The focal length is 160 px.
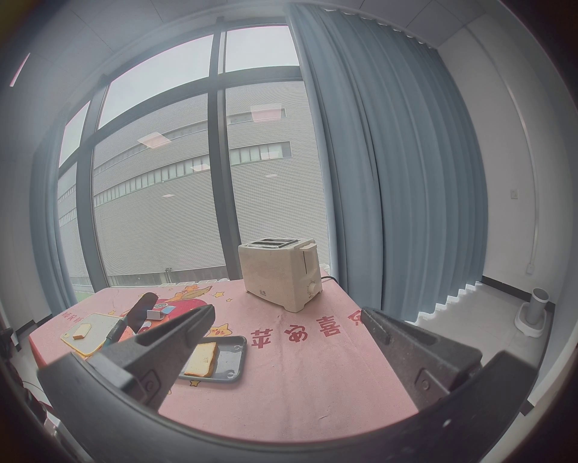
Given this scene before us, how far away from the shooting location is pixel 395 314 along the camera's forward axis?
0.910 m

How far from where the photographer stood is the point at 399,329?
6.3 cm

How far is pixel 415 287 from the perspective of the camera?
91.5cm

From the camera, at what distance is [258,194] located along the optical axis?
90.9 centimetres

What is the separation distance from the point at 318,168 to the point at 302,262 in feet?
2.275

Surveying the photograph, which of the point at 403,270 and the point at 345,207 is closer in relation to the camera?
the point at 345,207

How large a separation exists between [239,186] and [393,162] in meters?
0.926

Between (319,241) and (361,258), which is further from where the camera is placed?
(319,241)

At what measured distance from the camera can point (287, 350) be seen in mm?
256

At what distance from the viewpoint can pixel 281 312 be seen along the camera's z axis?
15.07 inches

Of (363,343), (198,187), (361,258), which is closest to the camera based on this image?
(363,343)

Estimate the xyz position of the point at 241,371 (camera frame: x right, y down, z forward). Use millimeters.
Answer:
(-78, 237, 204)

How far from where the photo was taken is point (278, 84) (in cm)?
82.5

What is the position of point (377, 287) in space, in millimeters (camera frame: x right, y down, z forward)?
(483, 309, 759)

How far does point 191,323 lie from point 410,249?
3.736 ft

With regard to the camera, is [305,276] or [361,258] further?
[361,258]

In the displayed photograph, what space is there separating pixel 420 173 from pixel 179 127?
5.234ft

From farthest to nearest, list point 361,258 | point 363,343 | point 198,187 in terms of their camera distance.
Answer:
1. point 198,187
2. point 361,258
3. point 363,343

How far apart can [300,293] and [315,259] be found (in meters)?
0.102

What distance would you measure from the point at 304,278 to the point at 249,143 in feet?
2.772

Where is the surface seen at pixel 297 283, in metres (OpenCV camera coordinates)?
(0.023, 0.130, 0.374)

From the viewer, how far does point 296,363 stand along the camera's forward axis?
0.223m

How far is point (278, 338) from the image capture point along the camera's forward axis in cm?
28.9
